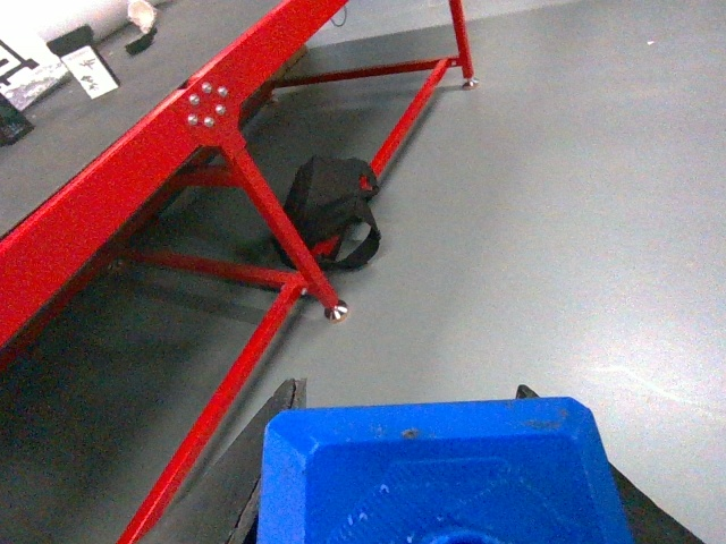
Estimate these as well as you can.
What's the distance from my viewpoint to pixel column 399, row 504?
(A) 3.1 cm (B) 5.9 cm

B

Give me the difference in range between pixel column 270, row 321 and pixel column 24, row 304, the first being farther.
(A) 137.6 cm (B) 62.9 cm

B

Which one is deeper in the image, pixel column 634, row 390 or pixel column 68, row 261?
(A) pixel column 634, row 390 (B) pixel column 68, row 261

A

Find out if pixel column 276, row 32 is farther than 80 cm from the camera
(A) Yes (B) No

A

Distance from camera to pixel column 152, row 504: does it exceed 50 cm?
(A) Yes (B) No

A

